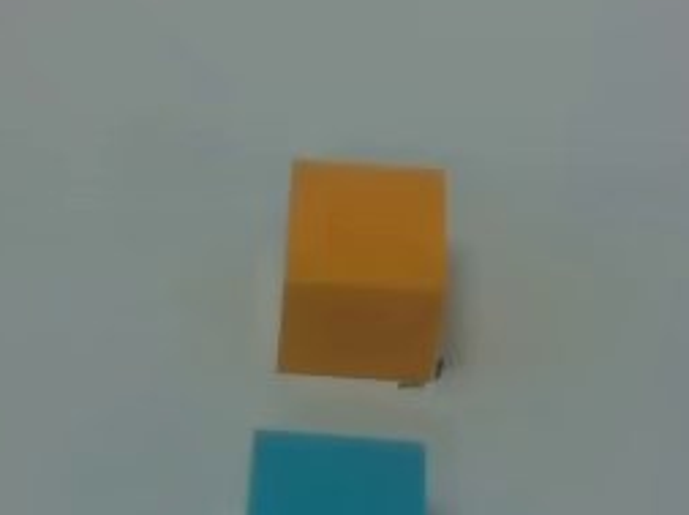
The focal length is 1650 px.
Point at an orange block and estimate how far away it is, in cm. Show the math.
Position in the image: (363, 292)
Edge pixels: (358, 378), (374, 166)
Span in the image = √((374 - 358)² + (378 - 166)²) = 213 px
Physical span ≈ 5.5 cm
Depth = focal length · physical span / span in the image = 1650 · 5.5 / 213 = 42.6 cm
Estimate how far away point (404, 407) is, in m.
0.44
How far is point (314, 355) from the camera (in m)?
0.43
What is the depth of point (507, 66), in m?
0.51
